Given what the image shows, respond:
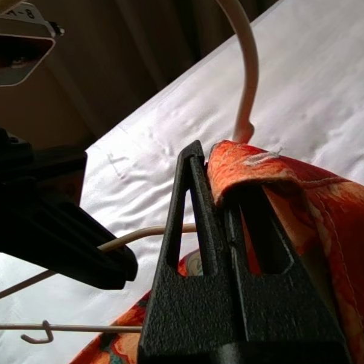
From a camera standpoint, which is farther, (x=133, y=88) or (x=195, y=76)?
(x=133, y=88)

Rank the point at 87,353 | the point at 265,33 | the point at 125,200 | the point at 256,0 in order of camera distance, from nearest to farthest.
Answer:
1. the point at 87,353
2. the point at 125,200
3. the point at 265,33
4. the point at 256,0

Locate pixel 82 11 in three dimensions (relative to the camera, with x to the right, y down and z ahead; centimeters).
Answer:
(-38.4, -66.1, 147.6)

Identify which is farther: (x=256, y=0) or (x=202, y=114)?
(x=256, y=0)

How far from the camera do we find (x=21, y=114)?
1576 mm

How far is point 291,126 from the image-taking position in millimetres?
652

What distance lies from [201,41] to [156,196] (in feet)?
3.75

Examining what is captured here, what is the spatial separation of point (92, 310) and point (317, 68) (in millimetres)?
563

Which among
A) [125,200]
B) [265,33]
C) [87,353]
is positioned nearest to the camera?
[87,353]

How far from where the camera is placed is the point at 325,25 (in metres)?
0.76

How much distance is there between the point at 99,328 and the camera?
0.53m

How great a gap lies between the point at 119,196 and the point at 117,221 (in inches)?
1.89

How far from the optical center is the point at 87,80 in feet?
5.45

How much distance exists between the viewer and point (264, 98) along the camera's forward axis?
703mm

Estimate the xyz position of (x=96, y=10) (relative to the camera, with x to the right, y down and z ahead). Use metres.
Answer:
(-0.333, -0.675, 1.499)

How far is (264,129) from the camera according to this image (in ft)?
2.18

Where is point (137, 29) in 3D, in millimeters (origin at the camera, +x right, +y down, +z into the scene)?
(-187, -650, 1631)

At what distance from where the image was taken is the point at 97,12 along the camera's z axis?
1.51 metres

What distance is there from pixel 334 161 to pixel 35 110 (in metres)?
1.34

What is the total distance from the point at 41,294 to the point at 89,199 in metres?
0.17

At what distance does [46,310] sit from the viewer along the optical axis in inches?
23.45

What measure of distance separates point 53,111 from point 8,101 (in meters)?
0.20
